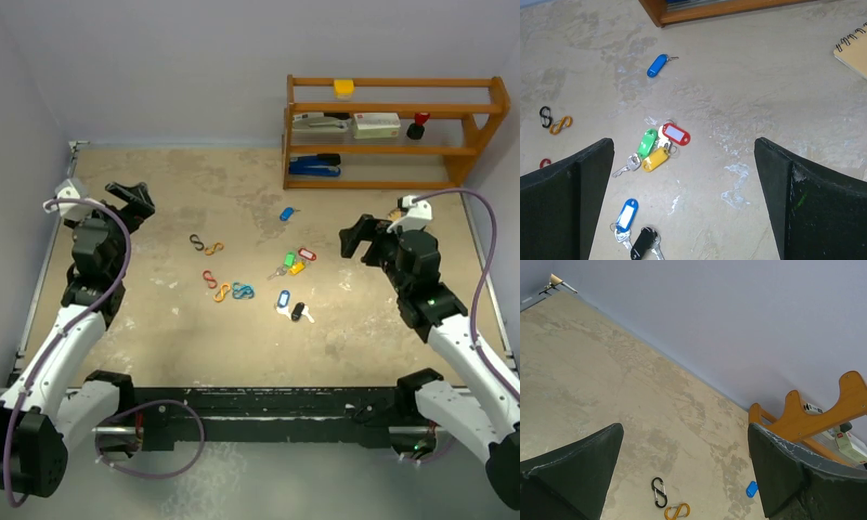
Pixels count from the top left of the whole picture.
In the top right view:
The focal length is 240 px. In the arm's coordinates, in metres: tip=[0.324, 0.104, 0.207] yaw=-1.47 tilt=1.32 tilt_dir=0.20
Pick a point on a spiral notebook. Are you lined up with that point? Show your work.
Spiral notebook: pixel (858, 53)
Spot straight below the gripper: (736, 183)
Gap right in the picture ≈ 0.173 m
Gap up in the picture ≈ 0.153 m
Picture right, in the arm's axes = (cos(yaw), sin(yaw)) = (cos(-1.47), sin(-1.47)) = (0.101, -0.995)
Picture up, in the arm's axes = (-sin(yaw), cos(yaw)) = (0.995, 0.101)
Move = gap right × picture right + gap up × picture up = 0.173 × (0.101, -0.995) + 0.153 × (0.995, 0.101) = (0.170, -0.157) m
Target = tip + move = (0.324, 0.104) + (0.170, -0.157) = (0.494, -0.053) m
Distance to move = √(0.170² + (-0.157)²) = 0.231 m
Lined up (within 0.02 m)? 0.231 ≥ 0.02, so no
